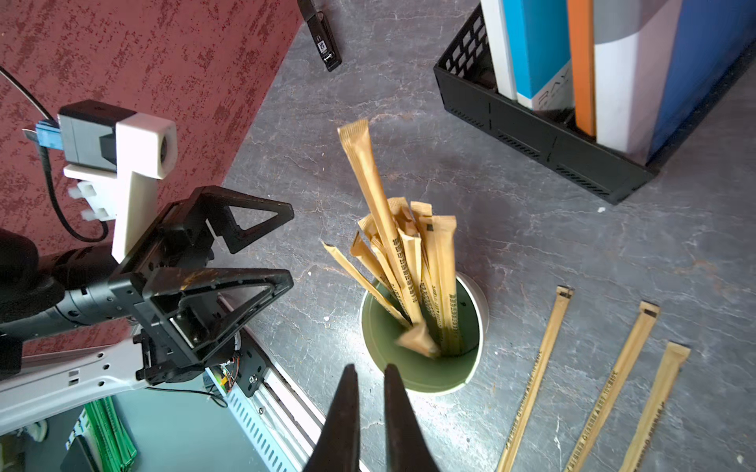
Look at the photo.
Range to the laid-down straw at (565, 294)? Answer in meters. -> 0.308m
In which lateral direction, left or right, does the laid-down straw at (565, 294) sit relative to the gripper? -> right
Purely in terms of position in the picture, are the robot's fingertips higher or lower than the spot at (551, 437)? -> higher
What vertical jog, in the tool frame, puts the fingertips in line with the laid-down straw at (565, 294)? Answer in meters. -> down 0.111m
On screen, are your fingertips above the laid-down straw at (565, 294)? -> no
